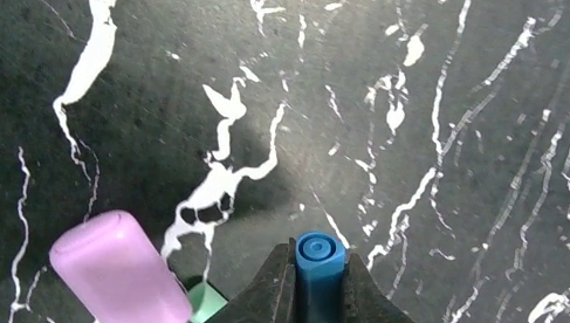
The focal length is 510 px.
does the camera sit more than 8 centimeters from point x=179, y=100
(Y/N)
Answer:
Y
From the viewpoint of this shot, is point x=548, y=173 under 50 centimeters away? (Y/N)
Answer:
Y
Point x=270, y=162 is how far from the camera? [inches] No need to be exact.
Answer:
6 inches
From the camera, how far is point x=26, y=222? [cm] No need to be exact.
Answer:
14 centimeters
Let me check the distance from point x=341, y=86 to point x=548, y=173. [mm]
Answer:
107 millimeters
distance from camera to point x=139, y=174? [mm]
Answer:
147 millimeters
